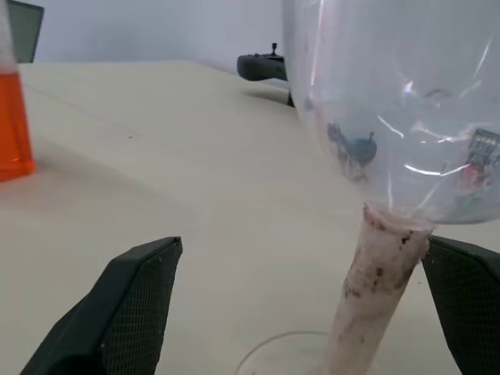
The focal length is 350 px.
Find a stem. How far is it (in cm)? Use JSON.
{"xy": [392, 241], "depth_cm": 7.8}
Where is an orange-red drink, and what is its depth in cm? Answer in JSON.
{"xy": [7, 158], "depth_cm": 21.5}
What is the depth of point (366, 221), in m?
0.081
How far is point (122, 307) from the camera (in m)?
0.063
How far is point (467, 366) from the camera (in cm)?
7.5
